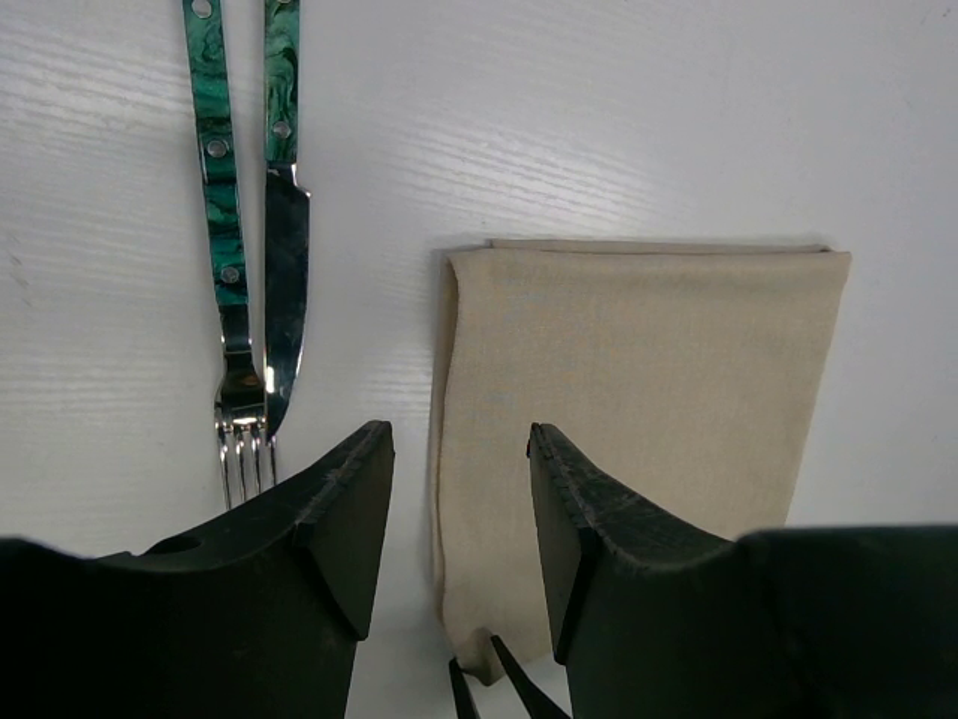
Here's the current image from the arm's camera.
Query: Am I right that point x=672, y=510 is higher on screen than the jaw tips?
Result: no
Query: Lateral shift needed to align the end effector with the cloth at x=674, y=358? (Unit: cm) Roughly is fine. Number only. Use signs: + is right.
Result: +11
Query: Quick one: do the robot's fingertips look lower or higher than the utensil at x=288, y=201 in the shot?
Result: lower
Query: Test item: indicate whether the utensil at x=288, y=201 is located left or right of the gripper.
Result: left
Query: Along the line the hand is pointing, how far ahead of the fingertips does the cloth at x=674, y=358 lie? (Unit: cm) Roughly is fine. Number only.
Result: 13
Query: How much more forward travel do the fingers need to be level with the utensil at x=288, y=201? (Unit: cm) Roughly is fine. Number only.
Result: 12
